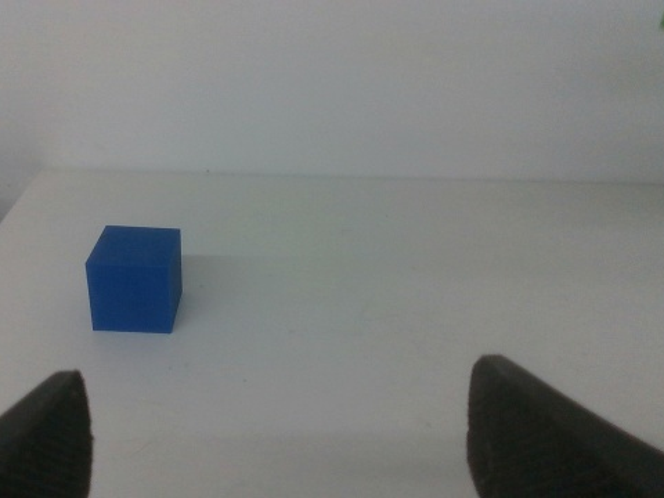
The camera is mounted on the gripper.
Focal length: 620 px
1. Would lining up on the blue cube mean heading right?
nope
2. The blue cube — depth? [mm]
388 mm
